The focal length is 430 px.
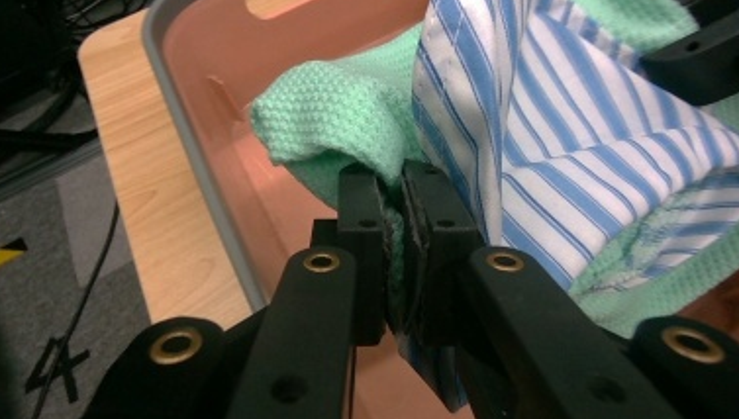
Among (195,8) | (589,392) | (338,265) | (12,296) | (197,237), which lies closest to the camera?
(589,392)

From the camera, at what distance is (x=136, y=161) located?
27.1 centimetres

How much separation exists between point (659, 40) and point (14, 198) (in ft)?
4.79

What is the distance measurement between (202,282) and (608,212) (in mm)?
196

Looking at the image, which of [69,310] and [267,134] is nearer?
[267,134]

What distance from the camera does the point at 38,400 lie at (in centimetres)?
87.0

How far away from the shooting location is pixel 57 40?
48.67 inches

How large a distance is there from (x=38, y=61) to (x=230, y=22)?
1343mm

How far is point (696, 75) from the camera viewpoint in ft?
0.38

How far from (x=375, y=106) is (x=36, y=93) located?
1.56 metres

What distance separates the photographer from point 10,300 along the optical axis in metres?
0.99

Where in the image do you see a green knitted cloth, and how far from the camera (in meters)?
(336,116), 0.100 meters

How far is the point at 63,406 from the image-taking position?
0.87 metres

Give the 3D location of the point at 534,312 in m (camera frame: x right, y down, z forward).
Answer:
(0.024, 0.015, 0.062)

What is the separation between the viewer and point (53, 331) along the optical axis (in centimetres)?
94.5

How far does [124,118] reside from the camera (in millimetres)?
291

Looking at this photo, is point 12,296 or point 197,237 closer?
point 197,237

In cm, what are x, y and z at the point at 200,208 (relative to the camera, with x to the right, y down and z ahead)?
(-10.0, -0.1, 24.9)
